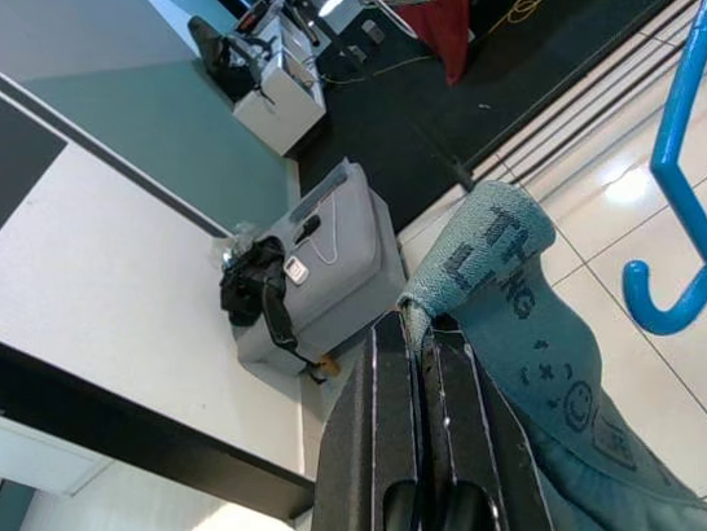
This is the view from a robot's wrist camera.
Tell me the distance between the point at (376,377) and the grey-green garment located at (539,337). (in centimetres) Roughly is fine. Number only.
6
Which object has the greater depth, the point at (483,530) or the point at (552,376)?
point at (552,376)
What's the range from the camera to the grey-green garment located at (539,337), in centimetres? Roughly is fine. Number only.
13
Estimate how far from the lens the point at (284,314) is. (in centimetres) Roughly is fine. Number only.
130
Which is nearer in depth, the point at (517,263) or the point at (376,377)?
point at (376,377)
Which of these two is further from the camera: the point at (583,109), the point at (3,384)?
point at (583,109)
